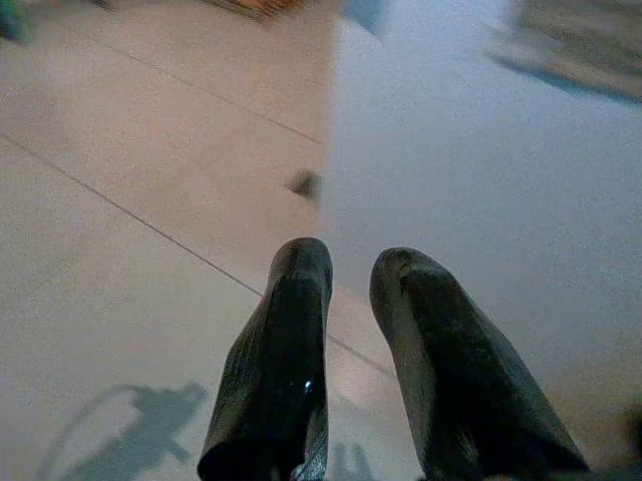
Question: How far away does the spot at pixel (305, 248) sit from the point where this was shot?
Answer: 9.0 cm

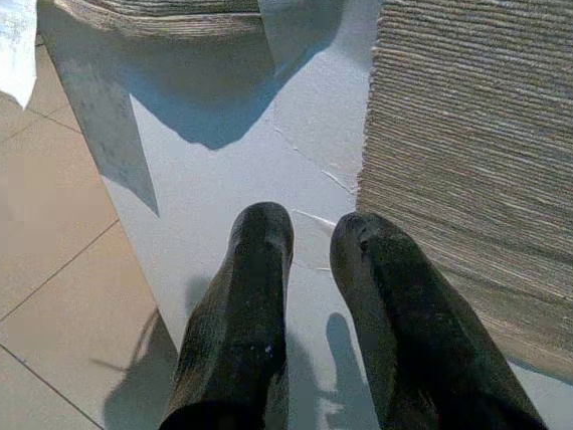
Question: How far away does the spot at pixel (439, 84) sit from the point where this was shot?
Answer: 10.6 cm

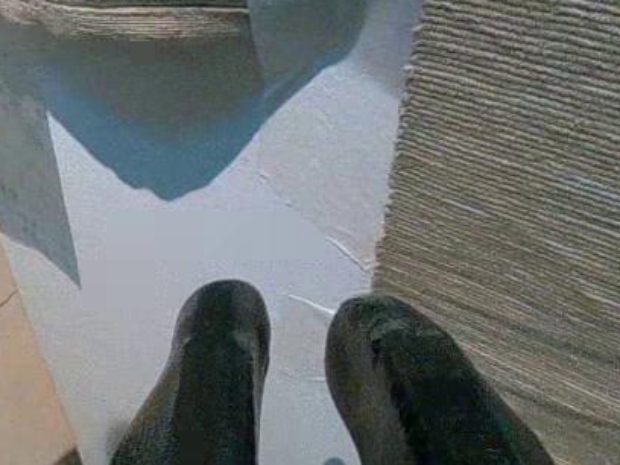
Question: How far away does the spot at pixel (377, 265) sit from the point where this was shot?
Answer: 16.1 cm

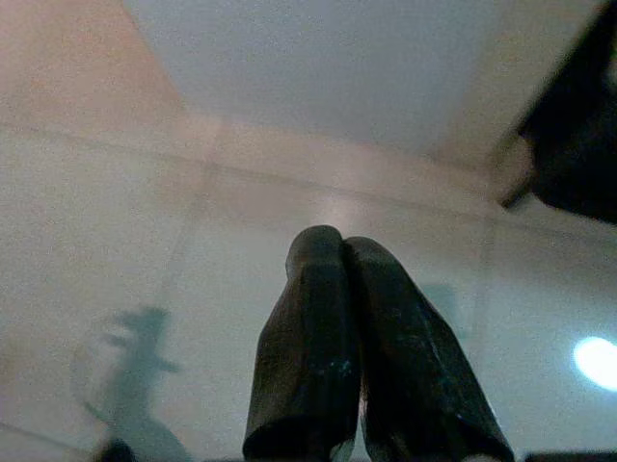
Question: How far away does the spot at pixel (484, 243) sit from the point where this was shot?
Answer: 74.6 cm

